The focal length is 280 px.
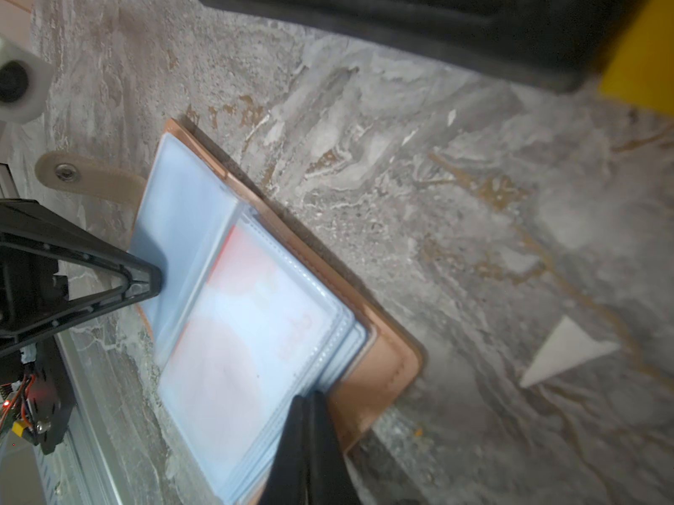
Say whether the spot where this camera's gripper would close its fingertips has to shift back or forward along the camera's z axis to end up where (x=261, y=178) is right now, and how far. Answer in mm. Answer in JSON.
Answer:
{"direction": "forward", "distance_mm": 22}

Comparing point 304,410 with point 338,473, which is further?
point 304,410

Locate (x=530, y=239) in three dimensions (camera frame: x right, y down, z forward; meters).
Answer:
(0.047, -0.003, 0.075)

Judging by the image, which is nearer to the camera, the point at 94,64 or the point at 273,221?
the point at 273,221

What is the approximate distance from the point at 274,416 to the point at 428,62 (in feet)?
0.396

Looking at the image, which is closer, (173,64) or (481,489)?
(481,489)

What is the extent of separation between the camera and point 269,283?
0.341 ft

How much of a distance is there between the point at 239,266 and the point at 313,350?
0.044 meters

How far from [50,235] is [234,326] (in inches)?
3.61

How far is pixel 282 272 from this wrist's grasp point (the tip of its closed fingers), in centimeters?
4.5

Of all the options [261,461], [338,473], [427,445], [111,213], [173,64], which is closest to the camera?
[338,473]

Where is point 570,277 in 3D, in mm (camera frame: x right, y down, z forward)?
(53, 5, 71)

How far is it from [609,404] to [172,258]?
0.159 meters

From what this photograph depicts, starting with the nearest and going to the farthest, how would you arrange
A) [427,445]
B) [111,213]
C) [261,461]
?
1. [427,445]
2. [261,461]
3. [111,213]

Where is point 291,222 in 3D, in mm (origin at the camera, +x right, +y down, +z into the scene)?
(-18, -11, 109)

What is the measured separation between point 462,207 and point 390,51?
2.04 inches

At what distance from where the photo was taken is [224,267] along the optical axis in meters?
0.116

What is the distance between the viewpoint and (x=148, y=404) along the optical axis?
160 millimetres

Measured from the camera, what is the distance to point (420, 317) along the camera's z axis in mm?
87

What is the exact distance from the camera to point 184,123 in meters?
0.143

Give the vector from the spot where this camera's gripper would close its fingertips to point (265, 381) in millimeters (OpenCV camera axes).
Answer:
(-18, -4, 9)

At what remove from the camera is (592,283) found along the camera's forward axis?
0.228ft

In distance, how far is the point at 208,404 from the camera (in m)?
0.121

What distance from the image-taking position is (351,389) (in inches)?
3.67

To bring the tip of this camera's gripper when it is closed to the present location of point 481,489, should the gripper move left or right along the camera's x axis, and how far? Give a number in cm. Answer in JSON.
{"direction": "right", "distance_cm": 4.7}

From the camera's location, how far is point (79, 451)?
0.210m

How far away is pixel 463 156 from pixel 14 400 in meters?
0.398
